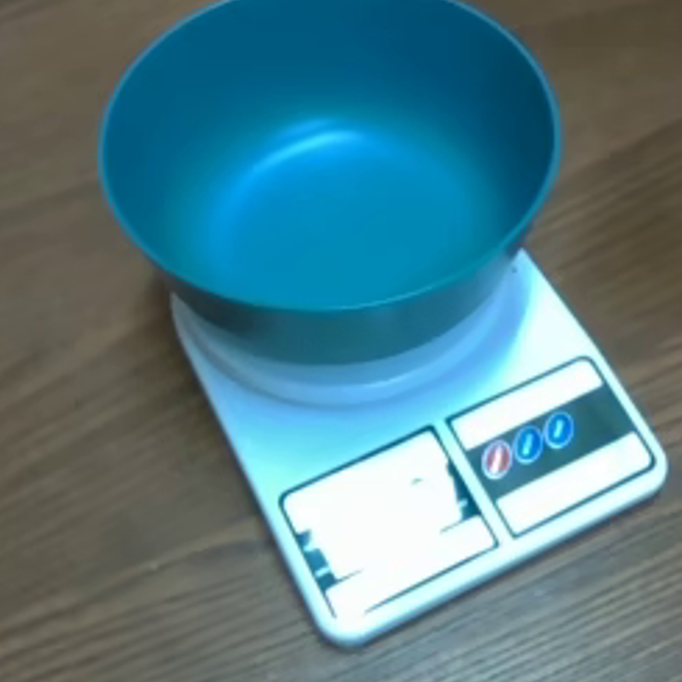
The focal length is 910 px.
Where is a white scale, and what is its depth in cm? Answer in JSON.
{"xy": [441, 455], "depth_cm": 35.7}
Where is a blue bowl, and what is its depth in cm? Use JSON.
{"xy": [329, 157], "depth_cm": 40.4}
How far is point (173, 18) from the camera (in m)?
0.52
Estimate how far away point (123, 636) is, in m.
0.34
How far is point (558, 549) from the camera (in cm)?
36.0
